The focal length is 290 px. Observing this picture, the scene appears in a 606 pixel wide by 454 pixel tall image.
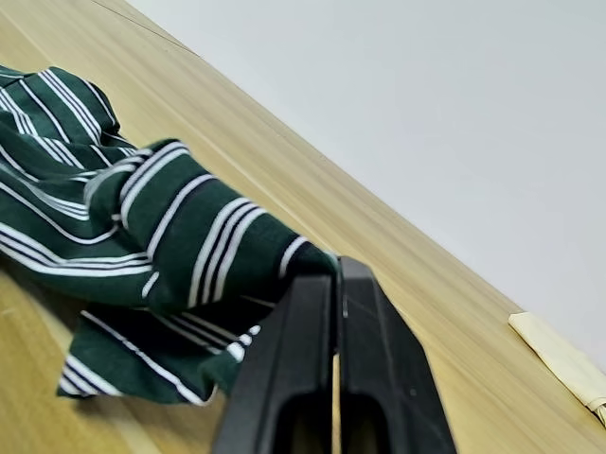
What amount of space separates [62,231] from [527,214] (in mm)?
645

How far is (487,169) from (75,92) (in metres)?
0.60

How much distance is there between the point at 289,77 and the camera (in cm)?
64.6

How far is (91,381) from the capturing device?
0.12m

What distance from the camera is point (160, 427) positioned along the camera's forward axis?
127 mm

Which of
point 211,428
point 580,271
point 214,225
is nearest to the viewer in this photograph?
point 214,225

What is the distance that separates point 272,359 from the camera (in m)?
0.06

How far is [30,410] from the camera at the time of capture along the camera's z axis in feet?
0.38

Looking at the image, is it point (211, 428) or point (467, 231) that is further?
point (467, 231)

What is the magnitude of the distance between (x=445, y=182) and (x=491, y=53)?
22.4 centimetres

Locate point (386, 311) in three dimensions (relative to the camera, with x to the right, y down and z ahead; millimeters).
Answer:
(19, 16, 67)

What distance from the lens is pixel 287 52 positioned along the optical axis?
2.079ft

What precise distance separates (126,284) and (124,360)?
0.110 ft

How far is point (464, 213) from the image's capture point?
56.2 centimetres

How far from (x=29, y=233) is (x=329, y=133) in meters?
0.58

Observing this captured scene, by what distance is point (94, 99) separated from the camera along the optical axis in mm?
235

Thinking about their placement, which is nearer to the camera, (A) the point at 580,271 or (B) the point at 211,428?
(B) the point at 211,428

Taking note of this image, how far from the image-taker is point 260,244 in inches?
3.34

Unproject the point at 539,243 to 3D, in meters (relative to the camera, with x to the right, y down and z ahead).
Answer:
(0.423, 0.003, 0.524)

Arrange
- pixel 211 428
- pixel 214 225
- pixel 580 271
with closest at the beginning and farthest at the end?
pixel 214 225 → pixel 211 428 → pixel 580 271

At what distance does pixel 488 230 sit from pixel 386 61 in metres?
0.38

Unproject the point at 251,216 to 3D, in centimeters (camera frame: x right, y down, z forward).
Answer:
(-1.7, -0.8, 8.9)

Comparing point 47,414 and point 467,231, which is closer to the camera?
point 47,414
